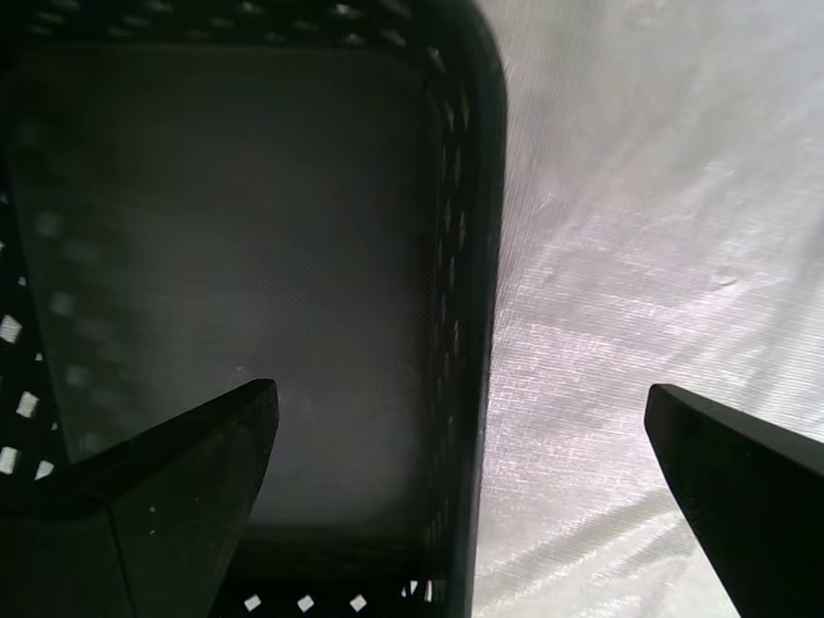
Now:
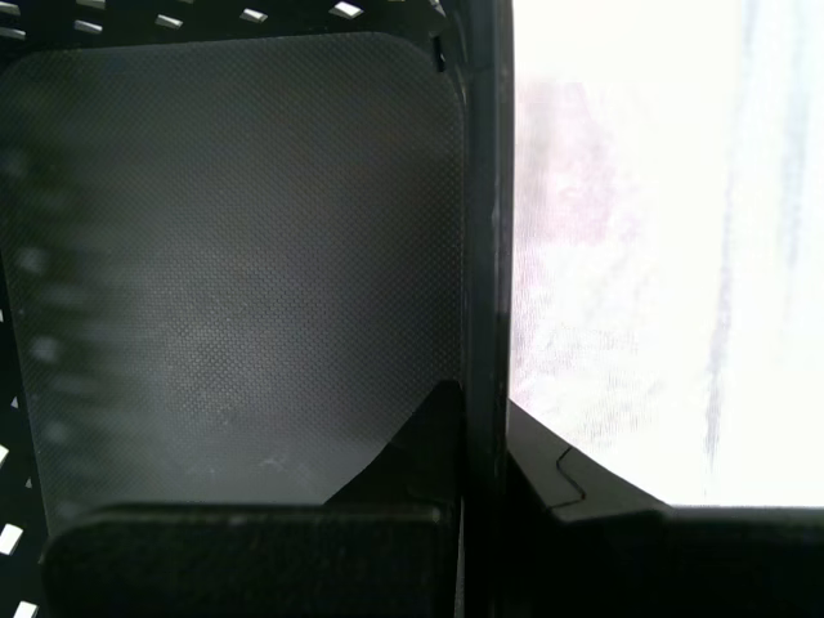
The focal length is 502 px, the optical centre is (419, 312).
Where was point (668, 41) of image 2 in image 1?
out of view
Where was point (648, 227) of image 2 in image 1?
[754, 103]
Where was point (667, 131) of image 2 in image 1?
out of view
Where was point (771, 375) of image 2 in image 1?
out of view
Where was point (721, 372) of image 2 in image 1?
[779, 344]
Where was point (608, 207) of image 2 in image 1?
[700, 56]
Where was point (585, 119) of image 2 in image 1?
out of view
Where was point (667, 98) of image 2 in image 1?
out of view
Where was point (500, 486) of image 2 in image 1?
on the gripper
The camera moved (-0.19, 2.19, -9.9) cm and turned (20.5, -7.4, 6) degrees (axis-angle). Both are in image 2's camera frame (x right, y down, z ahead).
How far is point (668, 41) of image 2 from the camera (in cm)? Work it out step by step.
Match in image 1: out of view, so can't triangulate
Depth ≈ 23.7 cm
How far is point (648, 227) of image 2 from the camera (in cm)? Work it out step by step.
Match in image 1: (754, 103)
Lens distortion: small
Corrected for the turn = (754, 103) rotated by (-20.5, 7.4, -6) degrees = (803, 247)
Parallax in x = 803 - 648 = 155 px
Pixels from centre = 803 - 419 = 384 px
Depth = (focal length × move right - pixels from centre × move ahead) / parallax = (502 × (-0.19) - 384 × (-9.9)) / 155 = (-95.38 - (-3801.6)) / 155 = 3706.22 / 155 = 23.9 cm
